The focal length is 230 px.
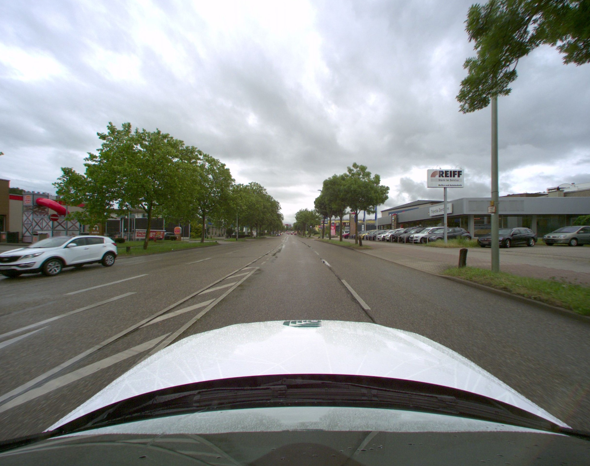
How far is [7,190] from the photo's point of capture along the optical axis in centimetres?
2595

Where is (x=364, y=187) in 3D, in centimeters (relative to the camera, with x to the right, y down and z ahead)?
(570, -365, 1895)

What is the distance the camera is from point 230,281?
7.30 metres

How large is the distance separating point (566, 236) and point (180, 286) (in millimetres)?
25719

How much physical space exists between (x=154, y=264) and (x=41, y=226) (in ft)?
69.1

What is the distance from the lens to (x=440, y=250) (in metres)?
15.3

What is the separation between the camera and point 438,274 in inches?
306

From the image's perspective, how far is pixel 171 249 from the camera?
2330 cm

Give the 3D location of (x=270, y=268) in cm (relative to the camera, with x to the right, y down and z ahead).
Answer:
(-103, 150, 1001)

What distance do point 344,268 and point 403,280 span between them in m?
2.92

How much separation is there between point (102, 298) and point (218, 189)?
28.9 metres

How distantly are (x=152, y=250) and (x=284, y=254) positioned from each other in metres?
12.8

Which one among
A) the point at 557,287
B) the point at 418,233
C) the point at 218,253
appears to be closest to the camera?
the point at 557,287

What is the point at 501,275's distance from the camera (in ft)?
20.1

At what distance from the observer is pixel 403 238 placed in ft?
85.8

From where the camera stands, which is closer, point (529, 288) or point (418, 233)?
point (529, 288)

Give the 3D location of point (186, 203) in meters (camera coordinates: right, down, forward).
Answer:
(-12.45, -3.37, 27.00)

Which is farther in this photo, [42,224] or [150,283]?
[42,224]

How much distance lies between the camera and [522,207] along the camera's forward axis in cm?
2149

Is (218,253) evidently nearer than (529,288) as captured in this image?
No

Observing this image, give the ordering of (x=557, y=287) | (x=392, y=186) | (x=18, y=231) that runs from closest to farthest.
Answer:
(x=557, y=287) < (x=392, y=186) < (x=18, y=231)

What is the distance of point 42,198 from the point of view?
24.0 meters

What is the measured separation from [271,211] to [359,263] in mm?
67252
